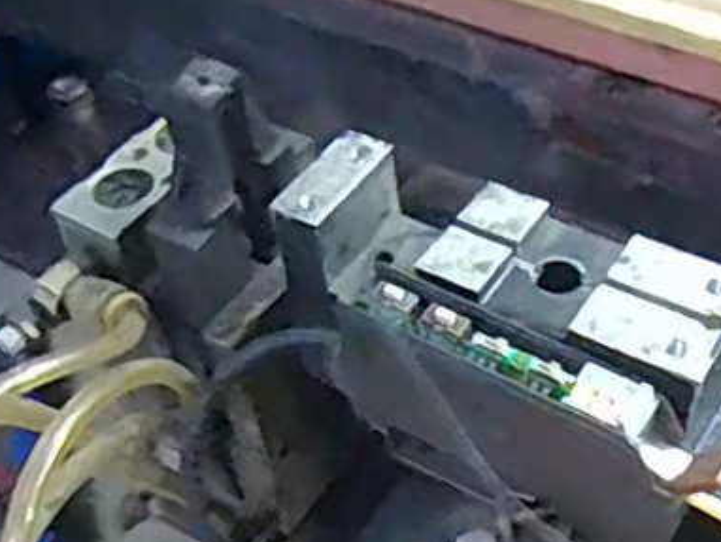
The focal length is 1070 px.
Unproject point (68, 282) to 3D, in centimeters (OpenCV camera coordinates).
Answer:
(-5.5, 0.3, 21.0)

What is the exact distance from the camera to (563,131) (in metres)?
0.204

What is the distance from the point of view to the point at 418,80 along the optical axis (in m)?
0.221

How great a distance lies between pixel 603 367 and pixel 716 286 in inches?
0.94

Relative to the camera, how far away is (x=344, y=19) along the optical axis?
22.4cm

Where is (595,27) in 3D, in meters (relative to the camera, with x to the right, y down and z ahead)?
(0.042, -0.042, 0.193)

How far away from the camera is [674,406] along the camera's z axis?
15.6 cm

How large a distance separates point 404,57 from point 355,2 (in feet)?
0.048

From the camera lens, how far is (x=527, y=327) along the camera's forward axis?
0.547 ft

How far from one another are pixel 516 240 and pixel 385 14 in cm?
6.4

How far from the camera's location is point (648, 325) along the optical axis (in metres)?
0.161

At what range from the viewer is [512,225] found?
0.180 meters

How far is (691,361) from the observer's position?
155 mm

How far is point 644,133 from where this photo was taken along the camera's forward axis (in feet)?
0.638

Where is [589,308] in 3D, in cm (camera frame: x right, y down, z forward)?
(3.6, 0.6, 16.4)
